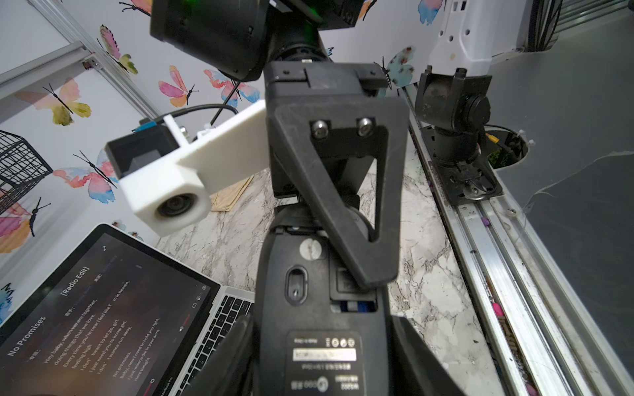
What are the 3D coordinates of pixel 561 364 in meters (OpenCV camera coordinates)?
(0.233, 0.147, 0.214)

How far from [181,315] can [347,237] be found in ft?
1.303

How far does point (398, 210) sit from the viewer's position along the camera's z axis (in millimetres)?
87

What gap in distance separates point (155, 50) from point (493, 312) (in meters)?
0.845

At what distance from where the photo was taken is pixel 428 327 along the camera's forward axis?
0.271 meters

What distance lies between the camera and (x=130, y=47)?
562mm

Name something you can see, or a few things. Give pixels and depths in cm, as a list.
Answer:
- black mouse (295, 267): 8.6 cm

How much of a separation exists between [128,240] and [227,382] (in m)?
0.366

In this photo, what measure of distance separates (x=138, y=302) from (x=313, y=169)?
385 millimetres

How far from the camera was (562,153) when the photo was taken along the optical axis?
33.8 cm

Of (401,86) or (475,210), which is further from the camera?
(401,86)

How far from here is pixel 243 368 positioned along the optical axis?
0.075m

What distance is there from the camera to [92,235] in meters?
0.300

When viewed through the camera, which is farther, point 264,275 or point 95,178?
point 95,178

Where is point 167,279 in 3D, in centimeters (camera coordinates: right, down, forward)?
(-24.2, 11.6, 35.4)

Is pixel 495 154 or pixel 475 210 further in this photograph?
pixel 495 154

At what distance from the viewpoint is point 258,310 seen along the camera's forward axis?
8.3 cm

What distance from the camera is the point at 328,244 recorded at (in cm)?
8.9
